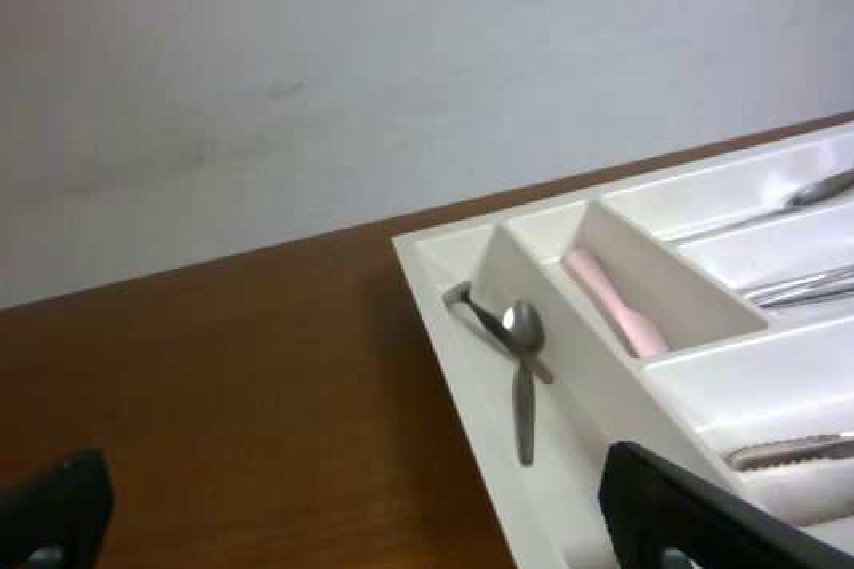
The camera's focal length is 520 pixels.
The camera is separated from the white cutlery tray at pixel (758, 381) by 10.7 inches.
To grasp the white cutlery tray at pixel (758, 381), the jaws have to slide right.
